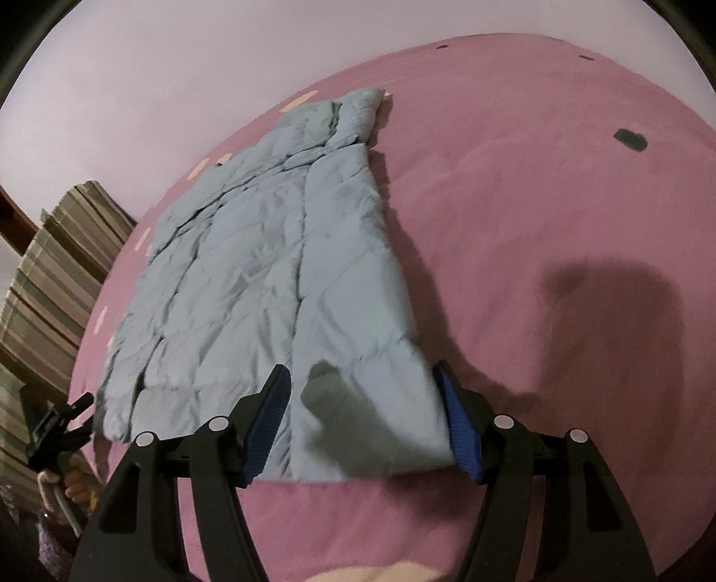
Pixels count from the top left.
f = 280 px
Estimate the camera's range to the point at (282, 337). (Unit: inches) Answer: 6.2in
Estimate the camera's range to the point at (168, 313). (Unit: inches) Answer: 9.3in
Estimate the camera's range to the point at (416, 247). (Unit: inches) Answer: 6.4in
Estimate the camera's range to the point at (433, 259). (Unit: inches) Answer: 6.0in
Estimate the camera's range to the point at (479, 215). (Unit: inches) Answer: 6.1in
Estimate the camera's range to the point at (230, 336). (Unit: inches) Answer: 6.9in
